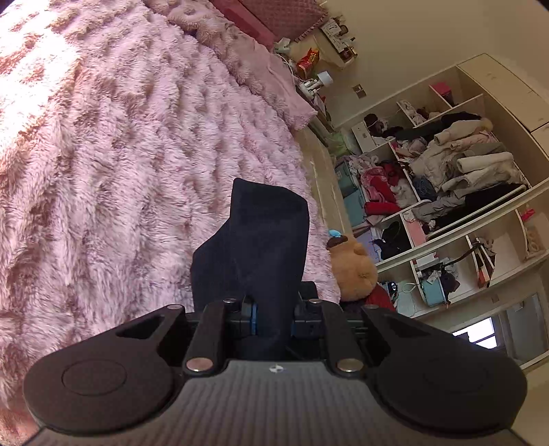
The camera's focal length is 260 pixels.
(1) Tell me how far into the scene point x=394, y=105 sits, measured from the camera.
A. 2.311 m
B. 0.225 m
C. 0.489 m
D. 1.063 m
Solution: A
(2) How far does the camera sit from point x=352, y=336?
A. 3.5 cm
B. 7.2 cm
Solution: B
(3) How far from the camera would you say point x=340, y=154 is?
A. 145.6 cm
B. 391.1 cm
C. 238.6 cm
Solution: C
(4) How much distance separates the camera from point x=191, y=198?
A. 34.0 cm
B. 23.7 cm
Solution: A
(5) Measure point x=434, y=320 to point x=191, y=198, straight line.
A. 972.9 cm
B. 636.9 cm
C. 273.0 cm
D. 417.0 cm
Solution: C
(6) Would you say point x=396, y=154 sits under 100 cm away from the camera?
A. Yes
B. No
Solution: B
